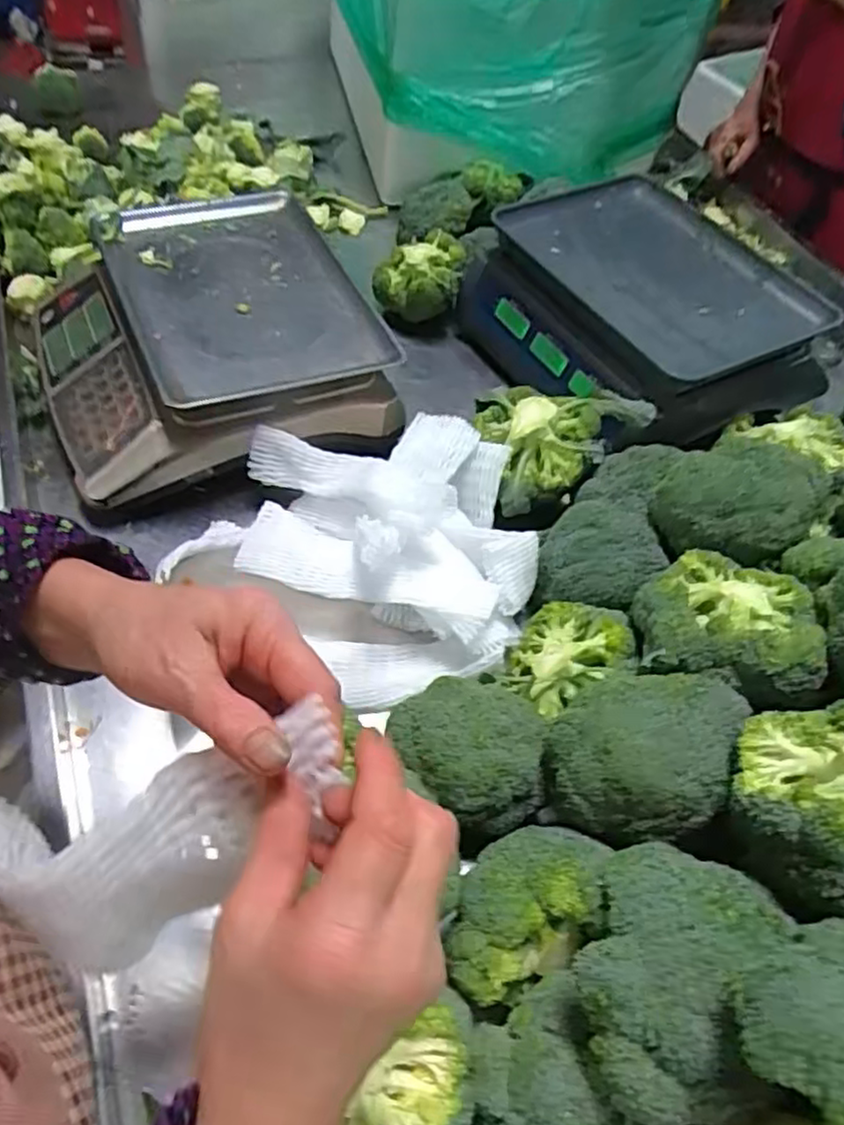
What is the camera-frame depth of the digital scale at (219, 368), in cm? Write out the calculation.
Edge pixels: (54, 431), (397, 341)
Real size parallel to the image plane ≈ 38.2 cm
Apparent size = √((397 − 54)² + (431 − 341)²) = 355 px
Focal length ≈ 700 px
Depth = focal length × real size / apparent size = 700 × 38.2 / 355 = 75.3 cm
